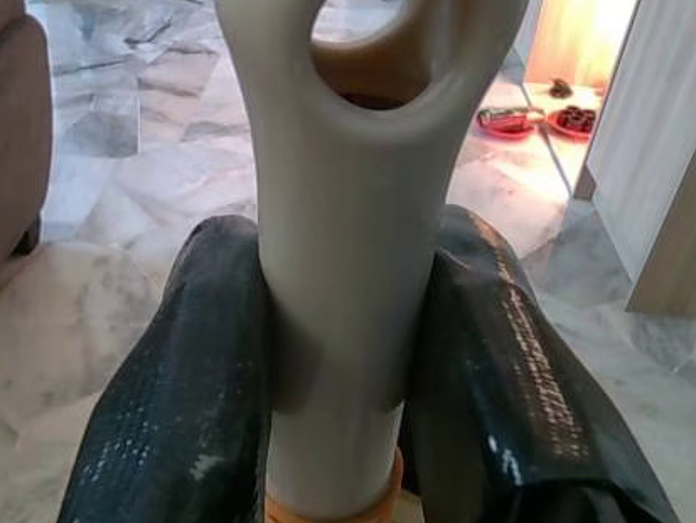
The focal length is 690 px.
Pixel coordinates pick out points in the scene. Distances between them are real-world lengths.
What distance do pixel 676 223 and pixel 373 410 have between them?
123.5 cm

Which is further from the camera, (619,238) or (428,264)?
(619,238)

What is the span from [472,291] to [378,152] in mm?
26

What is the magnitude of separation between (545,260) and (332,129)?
1.421m

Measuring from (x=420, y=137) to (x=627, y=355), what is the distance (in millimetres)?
1267

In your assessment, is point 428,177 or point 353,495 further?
point 353,495

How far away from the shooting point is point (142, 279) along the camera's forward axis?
1256 mm

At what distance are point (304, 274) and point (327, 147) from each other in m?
0.016

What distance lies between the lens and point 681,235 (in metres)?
1.211

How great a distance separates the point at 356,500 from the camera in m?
0.106

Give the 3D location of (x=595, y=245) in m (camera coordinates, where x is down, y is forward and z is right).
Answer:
(-0.035, 1.487, 0.514)

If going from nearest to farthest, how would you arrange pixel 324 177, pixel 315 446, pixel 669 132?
pixel 324 177
pixel 315 446
pixel 669 132

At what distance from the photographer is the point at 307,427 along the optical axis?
87 millimetres

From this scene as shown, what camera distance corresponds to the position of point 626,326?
1292mm

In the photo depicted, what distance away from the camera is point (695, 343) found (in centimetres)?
127.5

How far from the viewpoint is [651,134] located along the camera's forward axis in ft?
4.246

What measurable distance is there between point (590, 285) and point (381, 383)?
1.368 metres

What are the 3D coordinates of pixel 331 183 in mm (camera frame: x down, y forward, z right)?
(-8, 67, -2)

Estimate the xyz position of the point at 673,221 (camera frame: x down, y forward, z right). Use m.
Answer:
(-0.068, 1.198, 0.541)

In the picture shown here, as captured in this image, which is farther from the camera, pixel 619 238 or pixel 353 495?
pixel 619 238

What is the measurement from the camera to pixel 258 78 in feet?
0.208

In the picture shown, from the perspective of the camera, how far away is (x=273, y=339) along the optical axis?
0.255 feet

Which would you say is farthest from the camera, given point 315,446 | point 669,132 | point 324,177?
point 669,132
